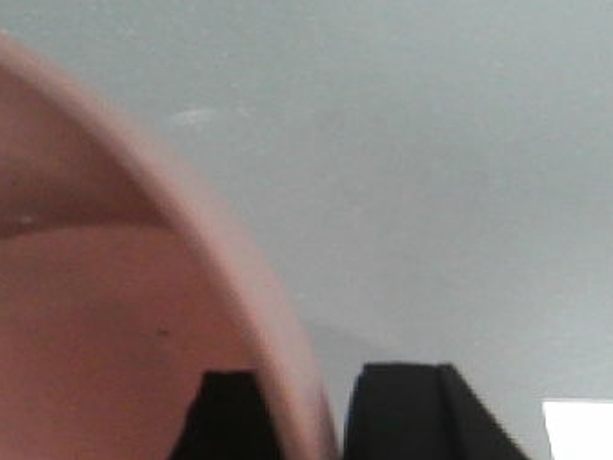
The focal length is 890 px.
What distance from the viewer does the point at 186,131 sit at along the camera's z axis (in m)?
0.204

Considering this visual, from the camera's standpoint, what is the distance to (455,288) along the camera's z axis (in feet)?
0.653

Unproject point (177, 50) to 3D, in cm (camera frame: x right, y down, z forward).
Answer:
(-3.0, -4.1, 20.3)

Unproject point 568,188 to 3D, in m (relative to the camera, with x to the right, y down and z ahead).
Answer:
(0.057, -0.009, 0.195)

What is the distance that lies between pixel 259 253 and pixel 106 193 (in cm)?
6.0

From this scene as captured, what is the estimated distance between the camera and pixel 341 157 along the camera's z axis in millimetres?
201

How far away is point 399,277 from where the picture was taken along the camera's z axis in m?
0.201

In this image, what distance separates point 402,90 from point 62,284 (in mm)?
88

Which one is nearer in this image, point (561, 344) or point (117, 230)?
point (117, 230)

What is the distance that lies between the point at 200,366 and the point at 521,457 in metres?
0.070

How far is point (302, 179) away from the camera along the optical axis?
0.663 feet

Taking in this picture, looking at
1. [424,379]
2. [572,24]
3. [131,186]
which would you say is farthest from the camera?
[572,24]

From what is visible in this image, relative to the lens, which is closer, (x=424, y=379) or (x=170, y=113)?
(x=424, y=379)

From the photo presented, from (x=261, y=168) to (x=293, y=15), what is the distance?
0.035m

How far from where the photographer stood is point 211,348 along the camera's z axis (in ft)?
0.477

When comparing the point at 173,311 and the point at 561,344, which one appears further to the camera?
the point at 561,344

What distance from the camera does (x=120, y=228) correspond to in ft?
0.477

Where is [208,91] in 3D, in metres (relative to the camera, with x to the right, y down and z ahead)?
(-0.022, -0.032, 0.203)

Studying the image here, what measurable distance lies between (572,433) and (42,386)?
0.371 feet

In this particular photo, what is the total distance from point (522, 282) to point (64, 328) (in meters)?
0.099

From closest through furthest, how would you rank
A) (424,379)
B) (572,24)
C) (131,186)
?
(424,379) < (131,186) < (572,24)

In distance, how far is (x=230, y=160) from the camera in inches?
8.01

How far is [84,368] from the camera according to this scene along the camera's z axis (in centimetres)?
15.2
